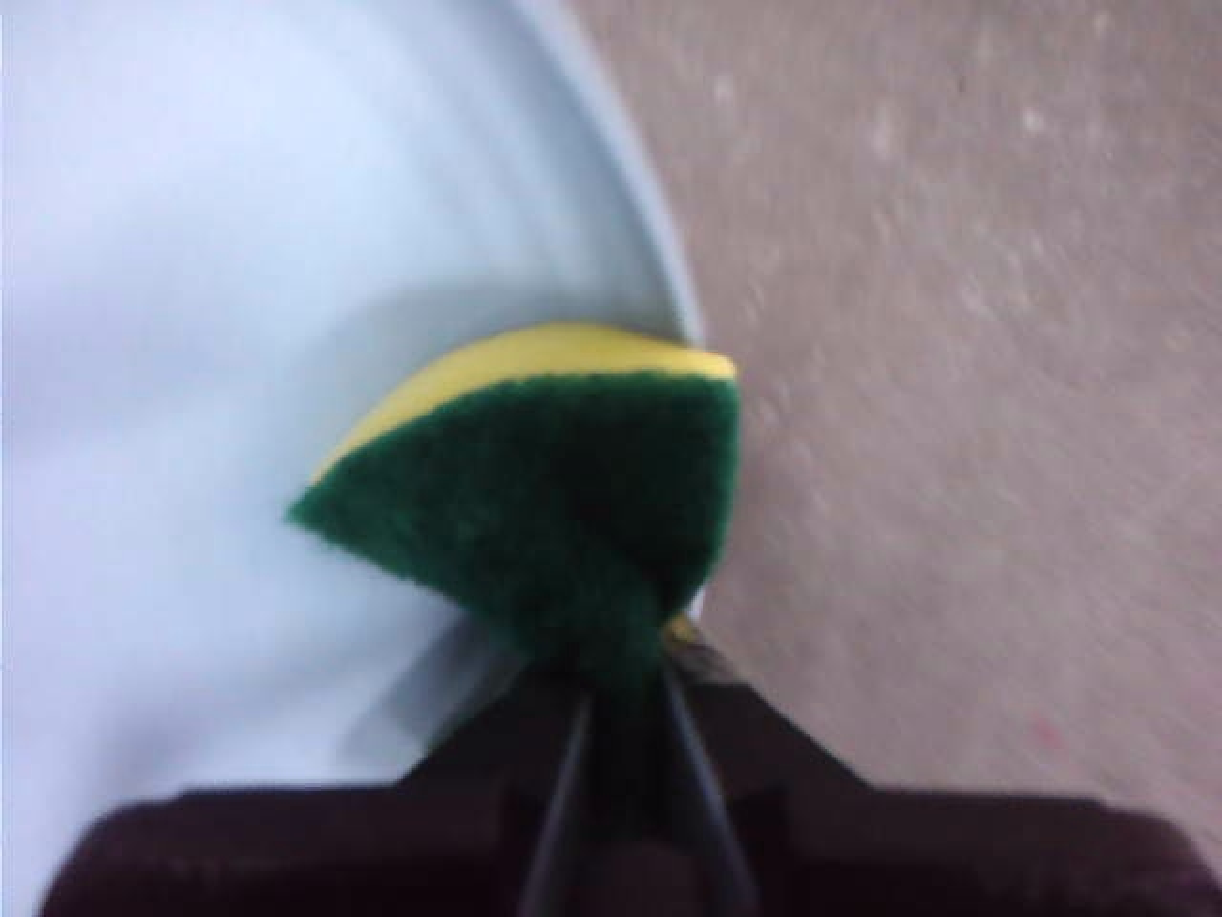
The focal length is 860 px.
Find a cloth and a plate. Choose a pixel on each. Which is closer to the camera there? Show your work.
Cloth: pixel (556, 497), depth: about 12.7 cm
Plate: pixel (193, 383), depth: about 15.2 cm
Depths: 12.7 < 15.2
Closer to the camera: cloth
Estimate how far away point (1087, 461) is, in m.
0.375
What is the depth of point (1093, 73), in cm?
43.4
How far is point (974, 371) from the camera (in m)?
0.366
